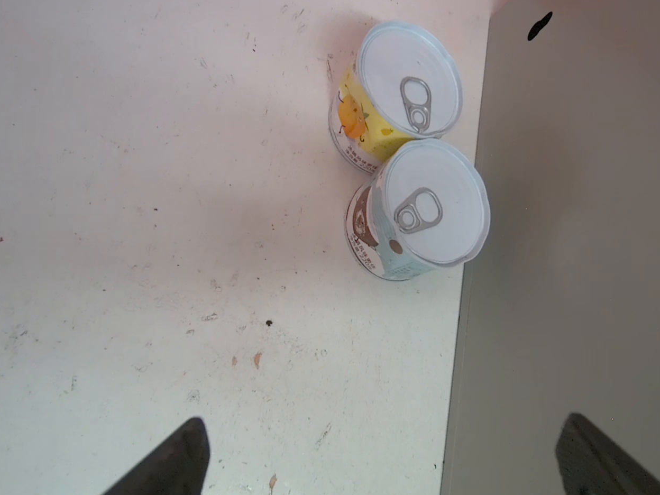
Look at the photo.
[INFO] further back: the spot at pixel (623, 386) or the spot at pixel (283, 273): the spot at pixel (283, 273)
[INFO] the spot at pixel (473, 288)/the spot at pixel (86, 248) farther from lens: the spot at pixel (473, 288)
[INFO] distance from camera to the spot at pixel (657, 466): 12.2 centimeters
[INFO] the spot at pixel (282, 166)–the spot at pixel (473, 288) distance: 15.9 centimeters
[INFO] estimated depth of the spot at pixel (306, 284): 23.3 centimeters
